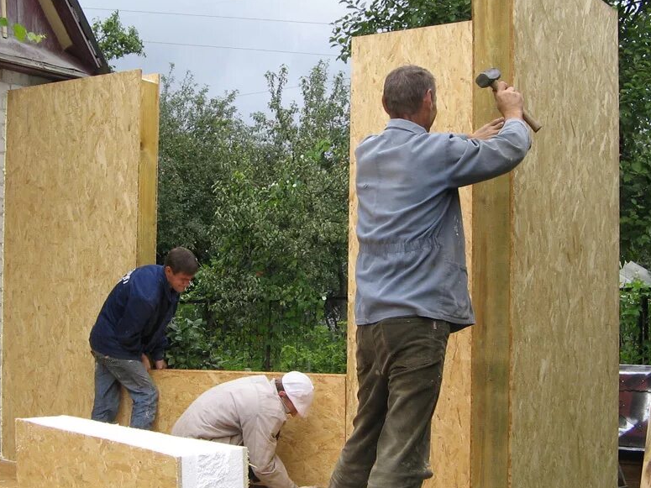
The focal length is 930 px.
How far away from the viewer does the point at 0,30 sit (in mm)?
8270

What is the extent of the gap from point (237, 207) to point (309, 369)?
2013mm

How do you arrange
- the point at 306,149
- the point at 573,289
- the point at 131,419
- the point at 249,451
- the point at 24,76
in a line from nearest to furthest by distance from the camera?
1. the point at 573,289
2. the point at 249,451
3. the point at 131,419
4. the point at 24,76
5. the point at 306,149

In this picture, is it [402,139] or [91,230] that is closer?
[402,139]

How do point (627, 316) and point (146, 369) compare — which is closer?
point (146, 369)

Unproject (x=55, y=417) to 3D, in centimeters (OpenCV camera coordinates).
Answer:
(-91, 59, 316)

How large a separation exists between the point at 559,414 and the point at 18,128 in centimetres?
572

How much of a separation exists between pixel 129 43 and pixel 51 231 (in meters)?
18.6

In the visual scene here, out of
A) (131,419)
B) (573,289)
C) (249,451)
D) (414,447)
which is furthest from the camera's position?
(131,419)

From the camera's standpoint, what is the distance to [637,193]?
340 inches

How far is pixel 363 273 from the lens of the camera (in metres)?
3.64

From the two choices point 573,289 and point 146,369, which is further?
point 146,369

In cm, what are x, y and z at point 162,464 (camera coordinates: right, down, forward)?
(-41, 55, 233)

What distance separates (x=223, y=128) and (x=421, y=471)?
2364 centimetres

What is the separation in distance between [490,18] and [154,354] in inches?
164

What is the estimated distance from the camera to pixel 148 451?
2.40 m

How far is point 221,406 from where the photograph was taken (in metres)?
5.61

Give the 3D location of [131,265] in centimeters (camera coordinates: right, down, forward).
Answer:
(-149, 17, 721)

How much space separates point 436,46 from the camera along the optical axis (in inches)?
229

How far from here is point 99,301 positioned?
7.42 meters

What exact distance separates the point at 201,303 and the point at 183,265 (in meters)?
4.61

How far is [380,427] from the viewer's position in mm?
3743

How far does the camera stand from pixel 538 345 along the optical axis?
4.10 metres
